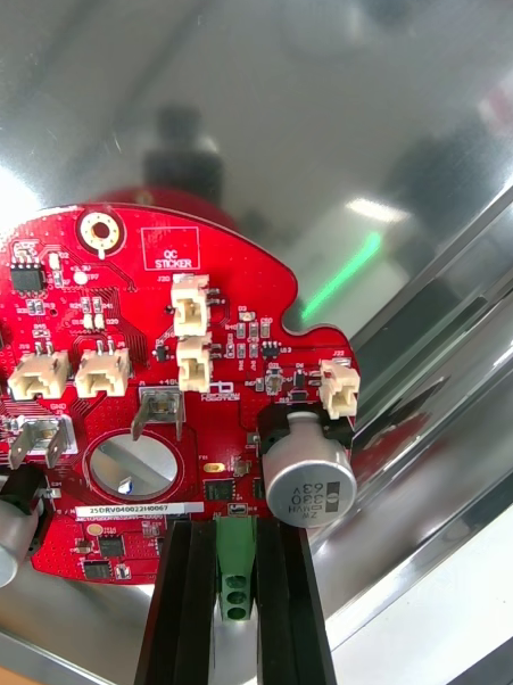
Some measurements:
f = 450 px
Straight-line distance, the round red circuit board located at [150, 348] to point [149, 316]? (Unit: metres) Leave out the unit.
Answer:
0.007
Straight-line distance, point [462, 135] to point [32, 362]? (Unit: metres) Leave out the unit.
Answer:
0.118
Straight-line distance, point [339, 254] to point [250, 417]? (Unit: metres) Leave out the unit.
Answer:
0.052
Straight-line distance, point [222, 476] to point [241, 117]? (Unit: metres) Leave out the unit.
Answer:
0.087
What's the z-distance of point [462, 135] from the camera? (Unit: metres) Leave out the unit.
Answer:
0.116
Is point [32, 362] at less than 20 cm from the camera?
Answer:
Yes.
